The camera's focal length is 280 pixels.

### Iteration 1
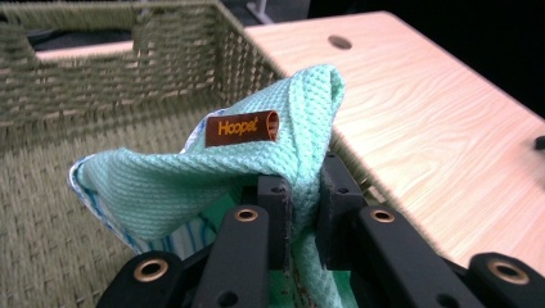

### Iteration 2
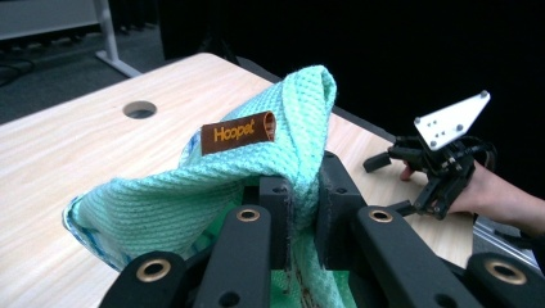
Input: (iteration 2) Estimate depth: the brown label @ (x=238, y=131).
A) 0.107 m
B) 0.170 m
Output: A
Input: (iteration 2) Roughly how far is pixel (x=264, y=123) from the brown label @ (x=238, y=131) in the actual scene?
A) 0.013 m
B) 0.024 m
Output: A
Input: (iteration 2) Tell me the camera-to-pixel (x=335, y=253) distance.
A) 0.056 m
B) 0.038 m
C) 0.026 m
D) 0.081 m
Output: D
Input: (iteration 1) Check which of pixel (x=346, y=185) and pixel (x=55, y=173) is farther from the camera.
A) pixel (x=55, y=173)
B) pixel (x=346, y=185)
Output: A
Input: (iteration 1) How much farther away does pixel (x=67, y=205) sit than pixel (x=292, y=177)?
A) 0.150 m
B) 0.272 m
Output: A
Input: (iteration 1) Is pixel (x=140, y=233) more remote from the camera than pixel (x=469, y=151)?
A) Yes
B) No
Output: B
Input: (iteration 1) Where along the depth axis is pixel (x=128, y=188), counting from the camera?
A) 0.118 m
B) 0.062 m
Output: A
